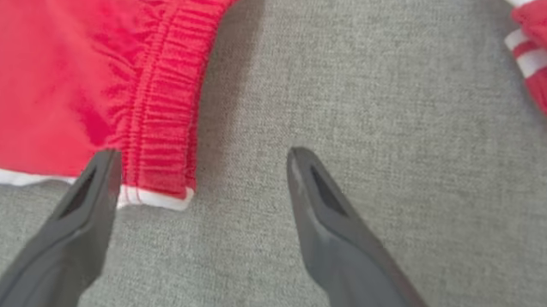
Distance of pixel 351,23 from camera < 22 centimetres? yes
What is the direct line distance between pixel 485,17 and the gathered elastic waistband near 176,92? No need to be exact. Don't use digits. ten centimetres
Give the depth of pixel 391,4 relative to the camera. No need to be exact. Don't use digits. fifteen centimetres
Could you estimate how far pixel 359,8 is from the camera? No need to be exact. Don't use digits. fifteen centimetres
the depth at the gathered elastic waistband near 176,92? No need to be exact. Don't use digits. fourteen centimetres
